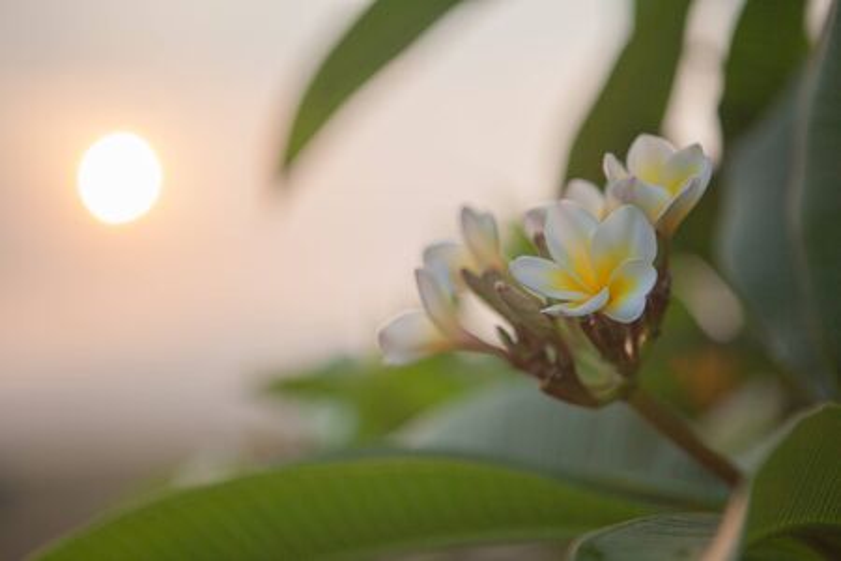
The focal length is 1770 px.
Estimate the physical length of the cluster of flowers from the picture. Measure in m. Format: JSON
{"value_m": 0.143}
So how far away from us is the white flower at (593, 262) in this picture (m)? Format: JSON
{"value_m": 0.658}
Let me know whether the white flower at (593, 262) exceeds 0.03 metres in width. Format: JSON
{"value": true}
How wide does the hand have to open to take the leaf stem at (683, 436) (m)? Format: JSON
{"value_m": 0.009}
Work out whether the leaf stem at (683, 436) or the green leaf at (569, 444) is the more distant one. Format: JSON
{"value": "green leaf"}
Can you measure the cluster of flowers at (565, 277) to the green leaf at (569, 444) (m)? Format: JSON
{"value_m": 0.288}
